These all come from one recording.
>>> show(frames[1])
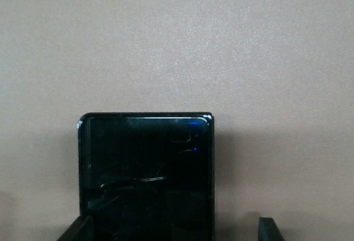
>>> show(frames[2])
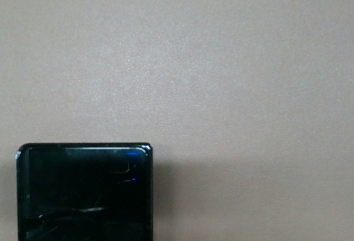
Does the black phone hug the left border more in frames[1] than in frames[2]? no
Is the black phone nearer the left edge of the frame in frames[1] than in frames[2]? no
